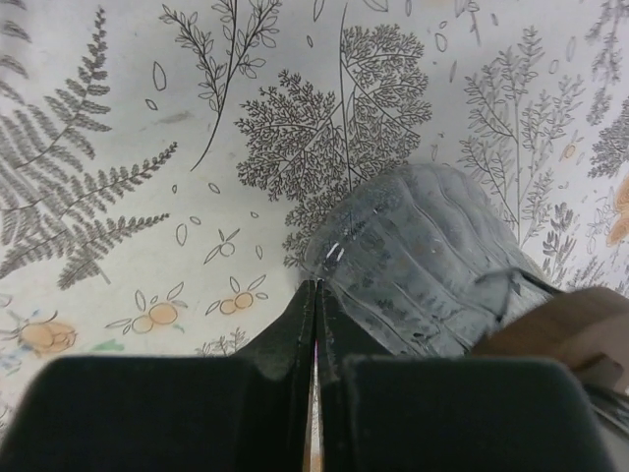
camera-to-spot at pixel (289, 167) distance (inches) = 6
the spot at pixel (445, 20) distance to camera (inches) = 6
point-to-point distance the spot at pixel (247, 180)–the spot at pixel (445, 20) (inches) = 4
the spot at pixel (457, 260) camera range (inches) = 7
depth order the spot at pixel (512, 187) vs the spot at pixel (99, 249) - farther = spot at pixel (512, 187)
foreground pick, the spot at pixel (504, 180) vs the spot at pixel (247, 180) = spot at pixel (247, 180)
Distance (the spot at pixel (99, 249), the spot at pixel (457, 260)) (inches) = 6
